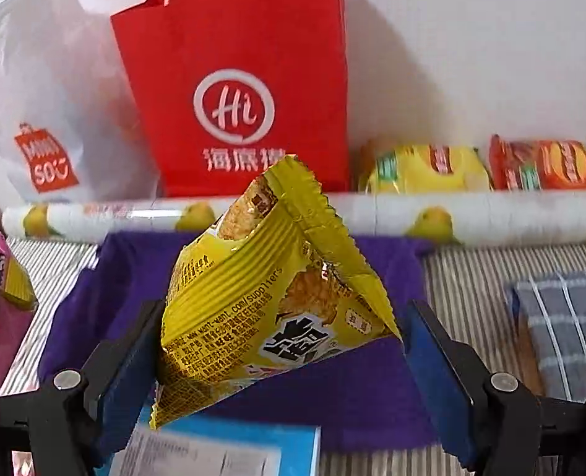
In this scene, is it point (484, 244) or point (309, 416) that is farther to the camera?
point (484, 244)

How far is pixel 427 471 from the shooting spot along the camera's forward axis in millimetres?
243

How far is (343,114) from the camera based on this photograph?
0.359m

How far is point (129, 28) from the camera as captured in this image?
1.000ft

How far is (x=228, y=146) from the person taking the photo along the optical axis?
0.398m

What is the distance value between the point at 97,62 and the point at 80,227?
20.3 centimetres

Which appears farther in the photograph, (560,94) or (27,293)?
(560,94)

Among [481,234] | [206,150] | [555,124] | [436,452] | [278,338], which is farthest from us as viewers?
[555,124]

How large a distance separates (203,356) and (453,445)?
0.062 m

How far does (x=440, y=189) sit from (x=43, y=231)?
51.4 centimetres

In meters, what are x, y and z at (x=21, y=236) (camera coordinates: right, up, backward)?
(-0.397, -0.007, -0.456)

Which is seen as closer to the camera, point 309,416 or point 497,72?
point 309,416

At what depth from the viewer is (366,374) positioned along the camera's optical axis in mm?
305

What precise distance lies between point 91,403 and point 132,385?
1.6 cm

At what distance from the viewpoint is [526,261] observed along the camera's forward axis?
38.0 cm

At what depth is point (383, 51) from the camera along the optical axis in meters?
0.418

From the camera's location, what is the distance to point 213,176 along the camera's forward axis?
43.0cm

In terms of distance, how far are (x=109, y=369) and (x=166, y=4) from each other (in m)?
0.334

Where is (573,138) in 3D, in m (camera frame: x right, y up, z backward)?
(0.435, 0.141, -0.455)

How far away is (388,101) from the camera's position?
463mm

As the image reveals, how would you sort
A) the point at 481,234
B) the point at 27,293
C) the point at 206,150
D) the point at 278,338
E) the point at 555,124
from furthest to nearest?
the point at 555,124
the point at 206,150
the point at 481,234
the point at 27,293
the point at 278,338

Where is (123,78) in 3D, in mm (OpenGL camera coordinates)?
(-208, 191, -404)

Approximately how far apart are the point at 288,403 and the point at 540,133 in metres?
0.495
